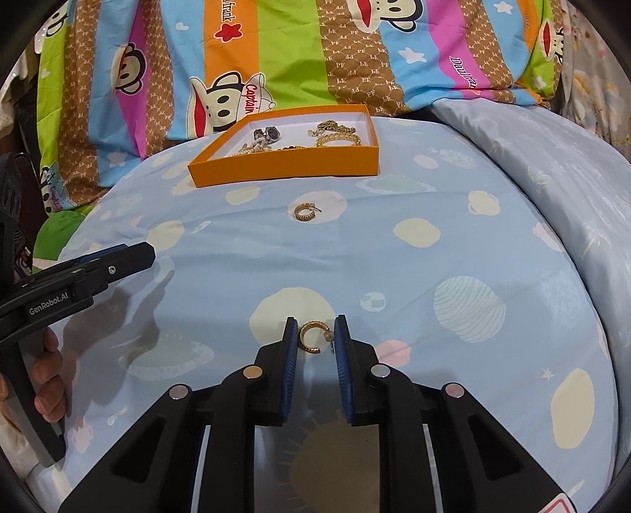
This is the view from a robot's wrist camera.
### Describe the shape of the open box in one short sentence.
The box is rectangular and shallow.

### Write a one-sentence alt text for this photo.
Black gripper jaws hold a small gold hoop above a pale blue patterned sheet, with an open box of jewelry behind.

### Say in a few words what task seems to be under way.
Sorting jewelry with a gripper

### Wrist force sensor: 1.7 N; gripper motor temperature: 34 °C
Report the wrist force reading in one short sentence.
The wrist force sensor reads 1.7 N.

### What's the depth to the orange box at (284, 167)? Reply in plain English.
The scene depth at the orange box at (284, 167) is 9.0 in.

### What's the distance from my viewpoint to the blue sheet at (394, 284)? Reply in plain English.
The scene depth at the blue sheet at (394, 284) is 5.6 in.

